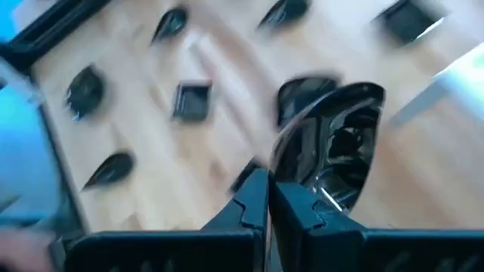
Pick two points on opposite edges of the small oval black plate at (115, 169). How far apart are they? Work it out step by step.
Real size: about 3.9 cm
Edge pixels: (100, 165), (116, 181)
Apparent size = sqrt((116 - 100)^2 + (181 - 165)^2) = 23 px
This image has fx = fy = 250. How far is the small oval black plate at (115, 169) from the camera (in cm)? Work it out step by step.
Depth = focal length * real size / apparent size = 250 * 3.9 / 23 = 42.4 cm
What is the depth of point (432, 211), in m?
0.30
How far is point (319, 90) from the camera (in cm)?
34.4
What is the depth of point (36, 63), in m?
0.52
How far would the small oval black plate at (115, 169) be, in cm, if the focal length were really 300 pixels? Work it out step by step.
Depth = focal length * real size / apparent size = 300 * 3.9 / 23 = 50.9 cm
